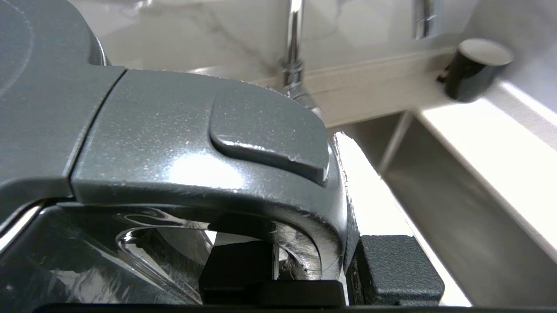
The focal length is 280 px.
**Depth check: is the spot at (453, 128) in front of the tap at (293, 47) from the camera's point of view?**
no

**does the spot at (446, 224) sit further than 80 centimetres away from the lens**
no

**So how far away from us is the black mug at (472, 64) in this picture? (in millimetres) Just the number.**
510

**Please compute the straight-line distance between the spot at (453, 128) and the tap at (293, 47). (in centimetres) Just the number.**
34.1

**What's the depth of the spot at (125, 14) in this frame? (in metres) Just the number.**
0.362

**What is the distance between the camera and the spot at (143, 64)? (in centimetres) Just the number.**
41.8

